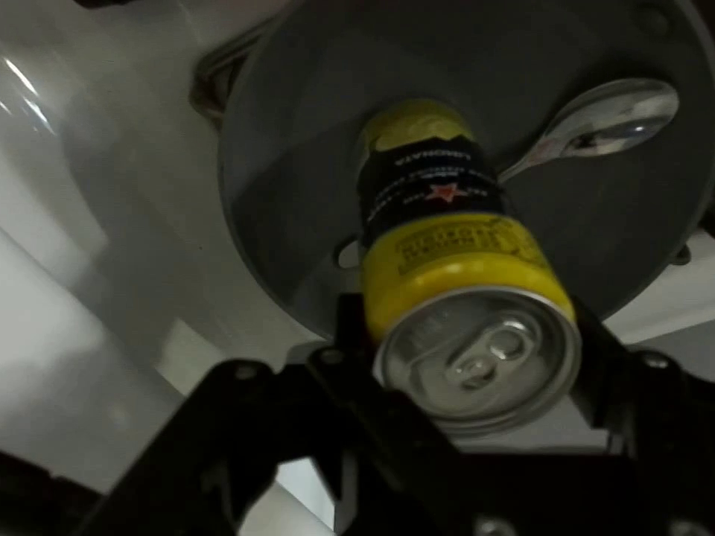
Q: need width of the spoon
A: 2.9 centimetres
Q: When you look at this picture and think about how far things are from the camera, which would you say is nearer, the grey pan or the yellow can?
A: the yellow can
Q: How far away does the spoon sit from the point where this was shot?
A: 23.7 centimetres
